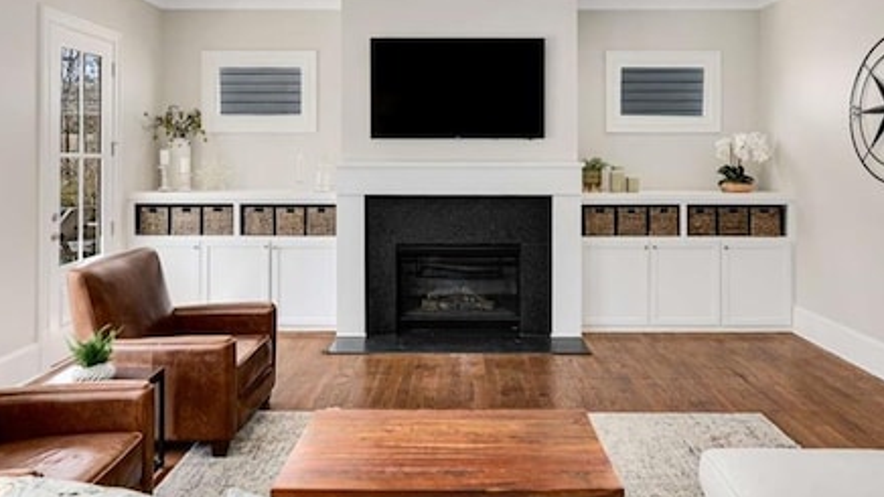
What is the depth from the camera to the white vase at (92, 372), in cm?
254.5
